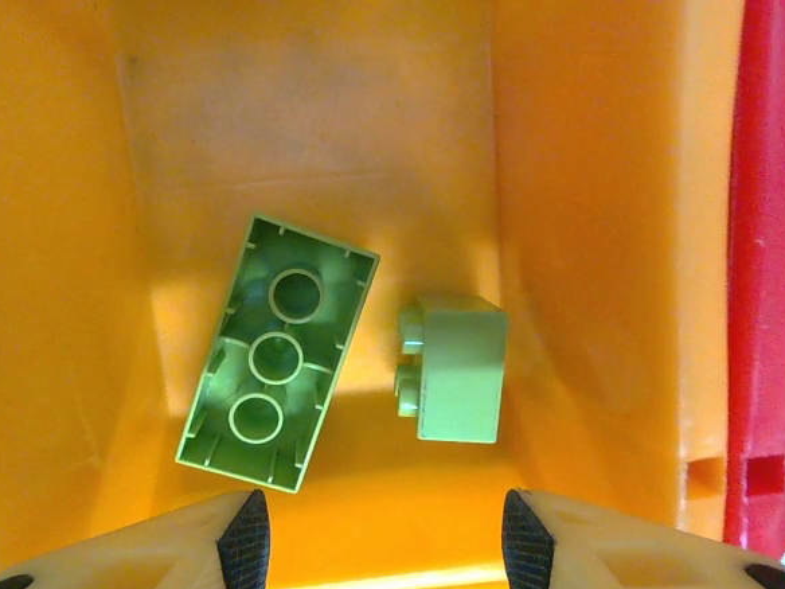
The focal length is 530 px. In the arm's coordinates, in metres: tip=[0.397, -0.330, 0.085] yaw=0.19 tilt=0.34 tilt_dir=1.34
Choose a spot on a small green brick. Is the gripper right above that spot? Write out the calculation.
Small green brick: pixel (460, 370)
Spot straight below the gripper: (355, 412)
Offset right in the picture ≈ 0.022 m
Offset up in the picture ≈ 0.018 m
Picture right, in the arm's axes = (cos(yaw), sin(yaw)) = (cos(0.19), sin(0.19)) = (0.982, 0.189)
Picture up, in the arm's axes = (-sin(yaw), cos(yaw)) = (-0.189, 0.982)
Move = offset right × picture right + offset up × picture up = 0.022 × (0.982, 0.189) + 0.018 × (-0.189, 0.982) = (0.018, 0.022) m
Target = tip + move = (0.397, -0.330) + (0.018, 0.022) = (0.415, -0.308) m
Length of the move = √(0.018² + 0.022²) = 0.028 m
Lined up (within 0.02 m)? 0.028 ≥ 0.02, so no
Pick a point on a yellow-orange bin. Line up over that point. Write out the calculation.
Yellow-orange bin: pixel (50, 269)
Spot straight below the gripper: (355, 412)
Offset right in the picture ≈ -0.058 m
Offset up in the picture ≈ 0.045 m
Picture right, in the arm's axes = (cos(yaw), sin(yaw)) = (cos(0.19), sin(0.19)) = (0.982, 0.189)
Picture up, in the arm's axes = (-sin(yaw), cos(yaw)) = (-0.189, 0.982)
Move = offset right × picture right + offset up × picture up = -0.058 × (0.982, 0.189) + 0.045 × (-0.189, 0.982) = (-0.065, 0.033) m
Target = tip + move = (0.397, -0.330) + (-0.065, 0.033) = (0.332, -0.297) m
Length of the move = √((-0.065)² + 0.033²) = 0.073 m
Lined up already (within 0.02 m)? 0.073 ≥ 0.02, so no
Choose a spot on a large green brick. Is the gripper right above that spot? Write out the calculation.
Large green brick: pixel (278, 357)
Spot straight below the gripper: (355, 412)
Offset right in the picture ≈ -0.020 m
Offset up in the picture ≈ 0.021 m
Picture right, in the arm's axes = (cos(yaw), sin(yaw)) = (cos(0.19), sin(0.19)) = (0.982, 0.189)
Picture up, in the arm's axes = (-sin(yaw), cos(yaw)) = (-0.189, 0.982)
Move = offset right × picture right + offset up × picture up = -0.020 × (0.982, 0.189) + 0.021 × (-0.189, 0.982) = (-0.024, 0.017) m
Target = tip + move = (0.397, -0.330) + (-0.024, 0.017) = (0.373, -0.313) m
Length of the move = √((-0.024)² + 0.017²) = 0.029 m
Lined up (within 0.02 m)? 0.029 ≥ 0.02, so no
